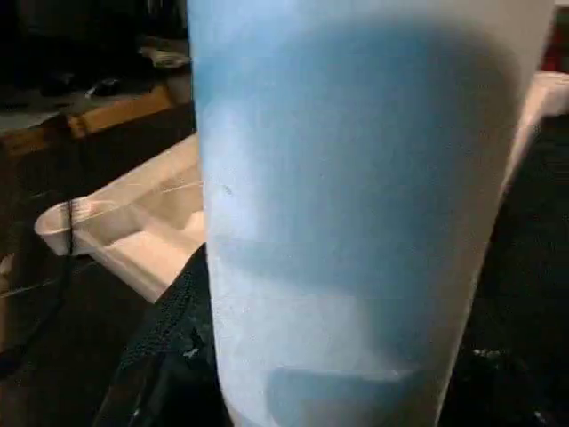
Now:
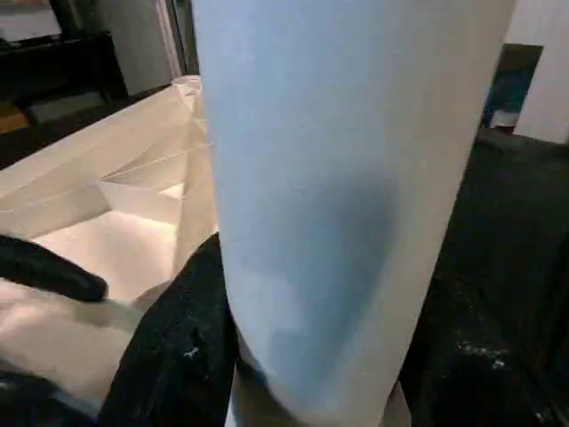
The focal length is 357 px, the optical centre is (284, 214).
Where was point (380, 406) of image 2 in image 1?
out of view
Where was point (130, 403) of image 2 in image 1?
on the gripper
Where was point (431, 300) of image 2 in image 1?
on the gripper
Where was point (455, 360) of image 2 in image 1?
on the gripper
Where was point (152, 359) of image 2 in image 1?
on the gripper
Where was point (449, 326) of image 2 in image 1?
on the gripper
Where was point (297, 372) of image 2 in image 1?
out of view
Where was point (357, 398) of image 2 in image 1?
out of view
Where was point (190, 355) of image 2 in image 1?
on the gripper
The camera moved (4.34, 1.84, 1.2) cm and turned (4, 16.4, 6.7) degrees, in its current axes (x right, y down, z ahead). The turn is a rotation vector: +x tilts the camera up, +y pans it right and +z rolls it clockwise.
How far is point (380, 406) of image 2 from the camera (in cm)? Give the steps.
In image 1: out of view, so can't triangulate
Estimated depth ≈ 7.8 cm
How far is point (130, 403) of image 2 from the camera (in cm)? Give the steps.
In image 1: it moves with the camera, so can't triangulate
Estimated depth ≈ 5.3 cm
